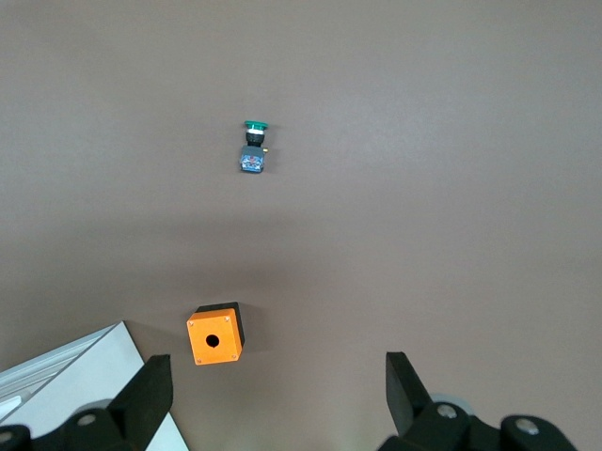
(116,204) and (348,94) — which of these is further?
(116,204)

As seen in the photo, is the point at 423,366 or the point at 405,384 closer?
the point at 405,384

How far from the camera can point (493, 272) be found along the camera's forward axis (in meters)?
0.614

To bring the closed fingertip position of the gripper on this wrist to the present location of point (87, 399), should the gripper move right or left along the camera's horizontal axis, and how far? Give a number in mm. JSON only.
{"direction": "left", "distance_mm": 287}

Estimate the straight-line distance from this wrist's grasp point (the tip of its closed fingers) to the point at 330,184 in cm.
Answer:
45.8

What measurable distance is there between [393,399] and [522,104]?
0.589 metres

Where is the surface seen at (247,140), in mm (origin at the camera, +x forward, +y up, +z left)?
(575, 137, 88)

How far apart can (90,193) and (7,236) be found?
17.5 cm

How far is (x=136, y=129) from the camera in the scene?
0.594 m

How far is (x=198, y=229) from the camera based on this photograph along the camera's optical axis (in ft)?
2.030

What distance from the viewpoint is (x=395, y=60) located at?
0.563m

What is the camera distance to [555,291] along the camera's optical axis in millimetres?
615

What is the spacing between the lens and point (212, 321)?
0.579 metres

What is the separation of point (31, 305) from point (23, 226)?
145 mm

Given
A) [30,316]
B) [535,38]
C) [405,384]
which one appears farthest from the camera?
[30,316]

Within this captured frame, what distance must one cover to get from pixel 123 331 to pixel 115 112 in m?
0.374

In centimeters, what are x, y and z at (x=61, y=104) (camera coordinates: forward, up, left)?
(59.1, 20.1, 39.6)

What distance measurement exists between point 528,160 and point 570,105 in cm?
10.1

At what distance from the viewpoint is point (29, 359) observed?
2.184ft

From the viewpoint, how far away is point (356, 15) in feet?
1.814

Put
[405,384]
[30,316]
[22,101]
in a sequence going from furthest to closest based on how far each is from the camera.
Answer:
[30,316] → [22,101] → [405,384]

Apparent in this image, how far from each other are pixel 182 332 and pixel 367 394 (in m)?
0.354

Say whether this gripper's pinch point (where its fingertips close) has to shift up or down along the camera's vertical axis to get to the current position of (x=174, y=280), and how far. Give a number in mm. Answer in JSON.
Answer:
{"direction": "down", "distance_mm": 34}

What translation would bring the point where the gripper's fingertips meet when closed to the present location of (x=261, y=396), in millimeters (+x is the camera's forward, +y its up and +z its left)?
(506, -255, 66)

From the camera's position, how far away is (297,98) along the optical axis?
57.8 centimetres

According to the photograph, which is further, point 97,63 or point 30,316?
point 30,316

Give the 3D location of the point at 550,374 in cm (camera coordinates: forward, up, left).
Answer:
(64.1, -26.3, -44.0)
